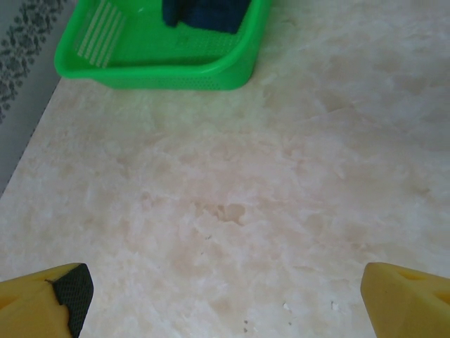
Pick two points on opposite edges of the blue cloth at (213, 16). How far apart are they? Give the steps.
Actual size ≈ 14.3 cm
Edges: (163, 16), (243, 16)
Apparent size = 243 − 163 = 80 px
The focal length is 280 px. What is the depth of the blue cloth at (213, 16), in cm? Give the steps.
Depth = focal length × actual size ÷ apparent size = 280 × 14.3 ÷ 80 = 50.0 cm
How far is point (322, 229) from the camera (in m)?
0.317
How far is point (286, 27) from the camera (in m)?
0.427
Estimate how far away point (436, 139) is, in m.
0.301
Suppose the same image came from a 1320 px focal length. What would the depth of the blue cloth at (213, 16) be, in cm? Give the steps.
Depth = focal length × actual size ÷ apparent size = 1320 × 14.3 ÷ 80 = 235.9 cm
